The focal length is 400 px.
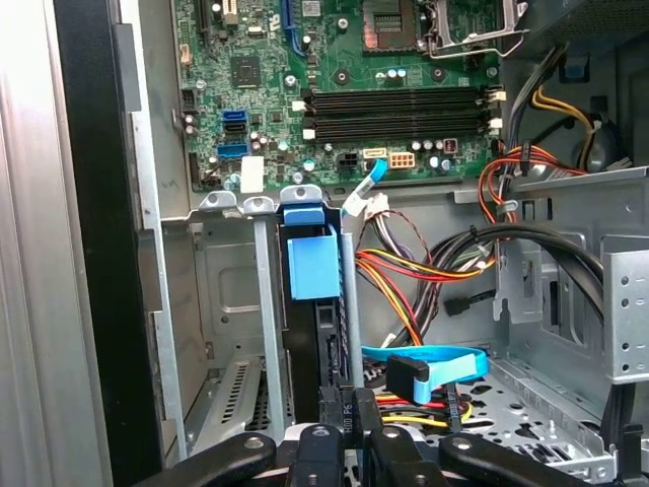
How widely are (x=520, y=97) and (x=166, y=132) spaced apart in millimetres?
266

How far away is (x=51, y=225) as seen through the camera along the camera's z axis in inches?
12.34

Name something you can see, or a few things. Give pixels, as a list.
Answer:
- flat blue cable (426, 359)

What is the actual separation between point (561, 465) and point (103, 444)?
1.095 feet

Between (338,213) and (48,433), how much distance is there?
0.321m

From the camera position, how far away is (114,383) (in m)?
0.151

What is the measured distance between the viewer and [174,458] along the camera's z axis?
16.3 cm

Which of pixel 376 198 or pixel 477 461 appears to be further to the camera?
pixel 376 198

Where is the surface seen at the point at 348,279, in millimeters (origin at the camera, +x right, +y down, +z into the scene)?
(11, 14, 182)

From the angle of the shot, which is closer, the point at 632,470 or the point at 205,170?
the point at 632,470

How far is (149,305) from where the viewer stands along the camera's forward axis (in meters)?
0.156

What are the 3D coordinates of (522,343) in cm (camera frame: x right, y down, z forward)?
(15.8, 7.6, 31.8)

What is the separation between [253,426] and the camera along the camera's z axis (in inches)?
8.88

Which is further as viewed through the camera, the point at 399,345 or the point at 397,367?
the point at 399,345

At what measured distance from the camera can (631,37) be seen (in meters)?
0.303

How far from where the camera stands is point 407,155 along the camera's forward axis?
1.002 ft

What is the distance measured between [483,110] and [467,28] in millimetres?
65

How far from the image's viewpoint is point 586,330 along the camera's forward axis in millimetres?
243
